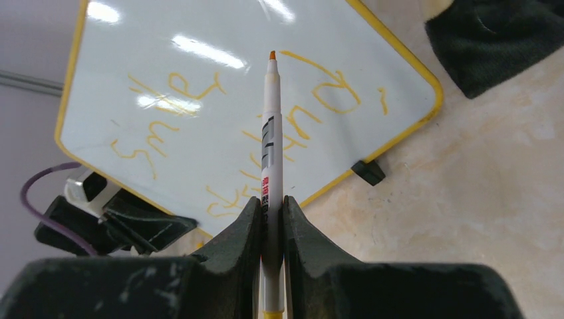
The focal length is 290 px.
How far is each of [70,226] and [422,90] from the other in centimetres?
48.2

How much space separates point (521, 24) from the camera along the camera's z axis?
0.216m

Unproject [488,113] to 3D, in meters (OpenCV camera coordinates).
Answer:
(0.172, -0.040, 0.237)

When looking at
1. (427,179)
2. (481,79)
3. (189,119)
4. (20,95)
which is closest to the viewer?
(481,79)

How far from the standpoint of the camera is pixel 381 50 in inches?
8.38

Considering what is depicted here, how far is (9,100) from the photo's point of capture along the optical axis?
2.469ft

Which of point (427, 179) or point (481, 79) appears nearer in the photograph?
point (481, 79)

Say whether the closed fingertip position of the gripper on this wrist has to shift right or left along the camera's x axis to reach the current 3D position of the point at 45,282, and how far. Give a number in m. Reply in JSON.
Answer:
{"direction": "left", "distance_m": 0.022}

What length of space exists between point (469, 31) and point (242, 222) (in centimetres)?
26.3

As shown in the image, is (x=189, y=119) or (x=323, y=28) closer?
(x=323, y=28)

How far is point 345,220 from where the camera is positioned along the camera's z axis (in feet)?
1.065

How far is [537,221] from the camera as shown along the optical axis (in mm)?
210

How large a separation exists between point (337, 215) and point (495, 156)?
164 millimetres

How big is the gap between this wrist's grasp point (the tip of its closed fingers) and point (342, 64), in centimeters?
13.3

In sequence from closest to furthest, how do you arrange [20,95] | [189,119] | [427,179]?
[427,179], [189,119], [20,95]

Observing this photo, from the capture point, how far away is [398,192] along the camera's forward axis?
0.285m

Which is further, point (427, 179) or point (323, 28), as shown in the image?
point (427, 179)

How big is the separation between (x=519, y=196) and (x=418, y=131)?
0.095 meters

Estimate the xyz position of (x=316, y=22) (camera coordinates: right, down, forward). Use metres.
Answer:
(0.025, -0.102, 0.209)

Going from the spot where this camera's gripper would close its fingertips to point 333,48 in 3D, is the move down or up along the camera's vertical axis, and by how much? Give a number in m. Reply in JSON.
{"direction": "up", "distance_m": 0.106}

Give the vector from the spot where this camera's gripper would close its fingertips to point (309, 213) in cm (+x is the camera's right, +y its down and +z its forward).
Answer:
(3.8, 4.5, 21.4)

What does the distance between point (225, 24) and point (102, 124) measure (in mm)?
193

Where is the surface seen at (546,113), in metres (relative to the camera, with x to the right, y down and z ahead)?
(0.196, -0.035, 0.211)

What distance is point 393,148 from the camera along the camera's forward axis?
11.49 inches

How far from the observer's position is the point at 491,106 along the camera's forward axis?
23.6cm

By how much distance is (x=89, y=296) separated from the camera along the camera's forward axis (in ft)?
0.099

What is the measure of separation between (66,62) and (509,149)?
0.932m
